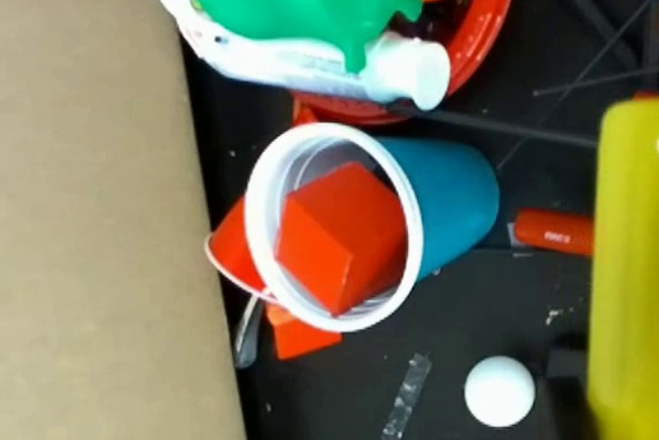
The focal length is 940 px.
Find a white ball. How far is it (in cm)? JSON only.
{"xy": [501, 390], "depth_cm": 52.3}
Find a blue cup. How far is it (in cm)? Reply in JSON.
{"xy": [456, 203], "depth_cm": 47.5}
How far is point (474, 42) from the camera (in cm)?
45.4
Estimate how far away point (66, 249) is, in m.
0.544
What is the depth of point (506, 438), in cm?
55.8
